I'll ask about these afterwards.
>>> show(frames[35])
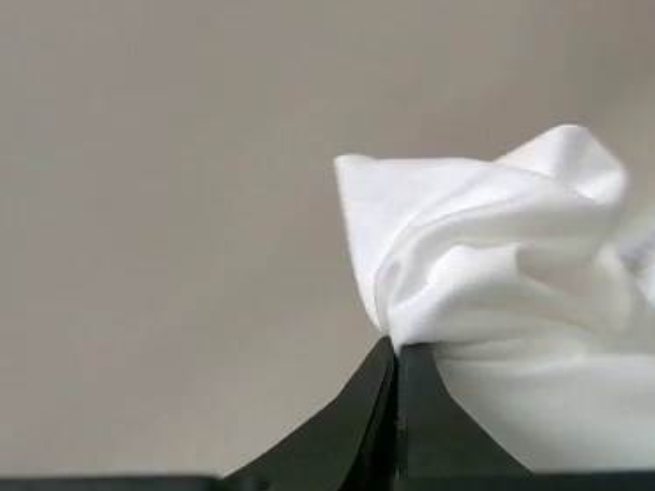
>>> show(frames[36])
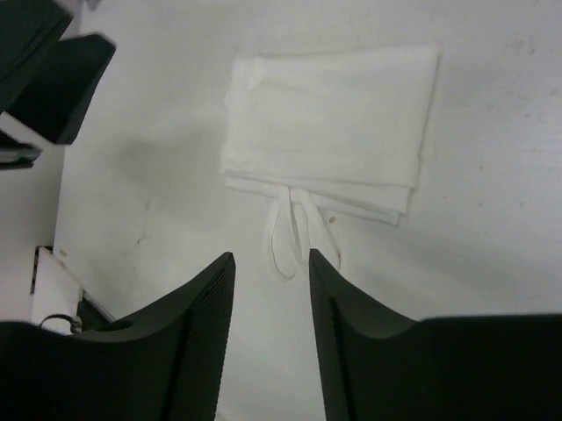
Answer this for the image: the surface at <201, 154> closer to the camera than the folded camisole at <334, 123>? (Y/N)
N.
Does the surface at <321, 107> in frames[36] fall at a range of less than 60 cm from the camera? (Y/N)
Y.
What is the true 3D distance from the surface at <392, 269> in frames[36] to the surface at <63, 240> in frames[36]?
55.3 cm or so.
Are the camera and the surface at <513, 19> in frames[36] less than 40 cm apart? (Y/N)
Y.
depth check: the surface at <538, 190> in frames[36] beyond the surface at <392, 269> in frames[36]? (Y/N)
N.
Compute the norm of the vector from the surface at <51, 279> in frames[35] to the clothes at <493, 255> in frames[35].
Close to 45.1 cm.
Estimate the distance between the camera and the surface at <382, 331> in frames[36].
I'd estimate 6.8 cm.
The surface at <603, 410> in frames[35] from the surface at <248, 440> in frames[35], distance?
Around 53.5 cm, point to point.
